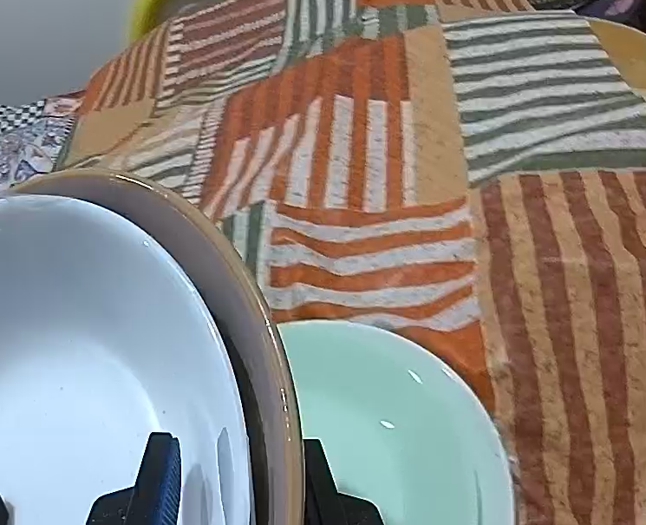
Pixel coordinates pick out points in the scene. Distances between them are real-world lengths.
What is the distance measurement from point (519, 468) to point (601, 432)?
0.141ft

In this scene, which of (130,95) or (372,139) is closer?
(372,139)

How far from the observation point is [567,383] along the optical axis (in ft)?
0.69

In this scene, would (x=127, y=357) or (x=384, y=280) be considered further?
(x=384, y=280)

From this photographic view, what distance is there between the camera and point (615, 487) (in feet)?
0.63

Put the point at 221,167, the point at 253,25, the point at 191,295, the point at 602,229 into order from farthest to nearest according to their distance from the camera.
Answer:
1. the point at 253,25
2. the point at 221,167
3. the point at 602,229
4. the point at 191,295

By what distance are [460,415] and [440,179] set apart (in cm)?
16.8

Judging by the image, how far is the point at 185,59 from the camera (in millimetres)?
762

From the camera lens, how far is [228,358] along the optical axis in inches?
3.80

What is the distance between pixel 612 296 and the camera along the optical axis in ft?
0.71

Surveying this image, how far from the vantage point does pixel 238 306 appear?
103 mm

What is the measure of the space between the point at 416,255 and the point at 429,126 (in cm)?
12.3

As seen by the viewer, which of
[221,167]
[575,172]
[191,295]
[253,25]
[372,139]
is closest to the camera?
[191,295]

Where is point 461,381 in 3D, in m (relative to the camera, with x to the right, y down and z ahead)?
(0.058, 0.047, 0.212)

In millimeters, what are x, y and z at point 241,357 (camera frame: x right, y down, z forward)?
(-15, 18, 99)

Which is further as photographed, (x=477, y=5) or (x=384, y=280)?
(x=477, y=5)

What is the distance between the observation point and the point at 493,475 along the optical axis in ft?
0.60

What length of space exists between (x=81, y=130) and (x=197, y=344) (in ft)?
2.42

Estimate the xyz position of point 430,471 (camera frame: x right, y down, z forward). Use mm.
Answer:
(44, 80, 196)

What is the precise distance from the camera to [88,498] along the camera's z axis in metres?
0.12

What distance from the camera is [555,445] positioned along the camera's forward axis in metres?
0.20

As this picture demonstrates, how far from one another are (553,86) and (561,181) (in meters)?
0.11

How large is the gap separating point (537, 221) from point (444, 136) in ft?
0.35
